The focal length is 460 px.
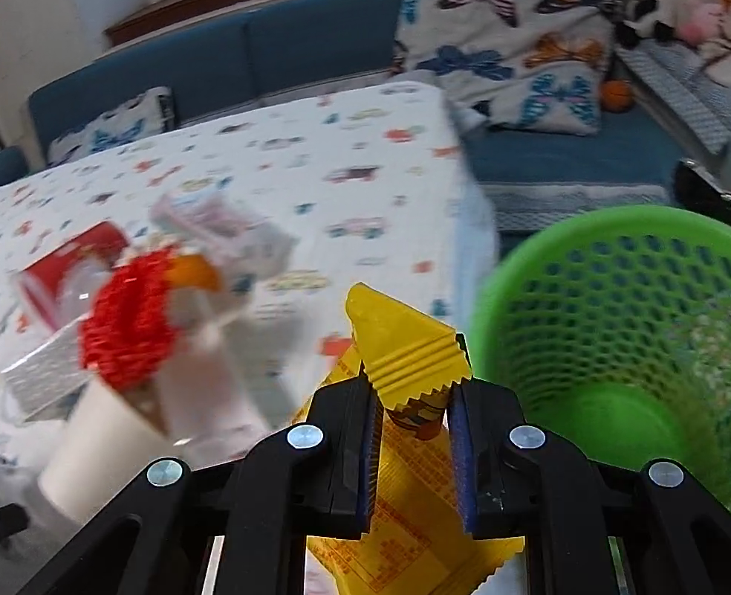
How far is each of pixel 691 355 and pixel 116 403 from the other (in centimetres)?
45.4

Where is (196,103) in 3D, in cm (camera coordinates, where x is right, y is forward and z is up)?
(-56.4, 132.1, 60.4)

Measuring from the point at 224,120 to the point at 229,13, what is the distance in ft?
2.910

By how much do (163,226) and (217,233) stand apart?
0.219ft

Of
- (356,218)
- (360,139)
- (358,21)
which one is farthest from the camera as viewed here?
(358,21)

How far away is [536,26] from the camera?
95.3 cm

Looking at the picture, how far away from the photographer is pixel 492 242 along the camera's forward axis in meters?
0.348

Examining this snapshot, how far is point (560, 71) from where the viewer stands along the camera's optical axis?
95.6 cm

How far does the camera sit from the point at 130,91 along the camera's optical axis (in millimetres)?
1310

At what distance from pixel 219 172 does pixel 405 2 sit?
87.1 cm

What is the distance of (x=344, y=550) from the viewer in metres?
0.117

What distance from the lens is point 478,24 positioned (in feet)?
3.215

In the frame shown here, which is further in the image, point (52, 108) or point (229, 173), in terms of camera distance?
point (52, 108)

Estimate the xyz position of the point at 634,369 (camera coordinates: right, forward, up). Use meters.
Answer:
(0.275, 0.414, -0.083)

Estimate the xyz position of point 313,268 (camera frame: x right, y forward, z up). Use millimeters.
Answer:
(-41, 360, 22)

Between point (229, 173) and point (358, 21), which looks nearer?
point (229, 173)

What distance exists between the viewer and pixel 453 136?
46.4 cm

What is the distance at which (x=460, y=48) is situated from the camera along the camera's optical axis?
1014 millimetres

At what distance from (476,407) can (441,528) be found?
1.61 inches

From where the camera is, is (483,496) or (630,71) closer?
(483,496)

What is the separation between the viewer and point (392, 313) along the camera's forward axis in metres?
0.117

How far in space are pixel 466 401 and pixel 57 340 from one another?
0.932 feet

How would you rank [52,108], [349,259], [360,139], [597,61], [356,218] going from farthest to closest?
1. [52,108]
2. [597,61]
3. [360,139]
4. [356,218]
5. [349,259]
